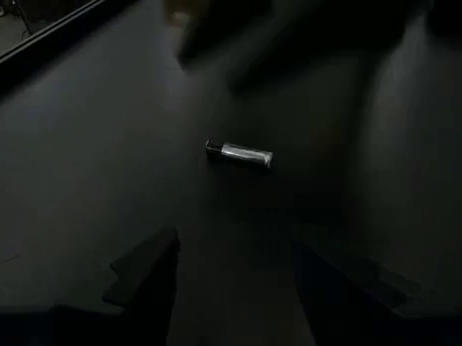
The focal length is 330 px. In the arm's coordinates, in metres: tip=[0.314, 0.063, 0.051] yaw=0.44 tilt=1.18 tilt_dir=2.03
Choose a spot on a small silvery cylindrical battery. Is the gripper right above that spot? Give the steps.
Small silvery cylindrical battery: pixel (228, 150)
Where the gripper would land: (230, 315)
Offset right in the picture ≈ 0.006 m
Offset up in the picture ≈ 0.105 m
Picture right, in the arm's axes = (cos(yaw), sin(yaw)) = (cos(0.44), sin(0.44)) = (0.905, 0.426)
Picture up, in the arm's axes = (-sin(yaw), cos(yaw)) = (-0.426, 0.905)
Move = offset right × picture right + offset up × picture up = 0.006 × (0.905, 0.426) + 0.105 × (-0.426, 0.905) = (-0.039, 0.098) m
Goal = tip + move = (0.314, 0.063) + (-0.039, 0.098) = (0.275, 0.161) m
Length of the move = √((-0.039)² + 0.098²) = 0.105 m
Lined up (within 0.02 m)? 0.105 ≥ 0.02, so no
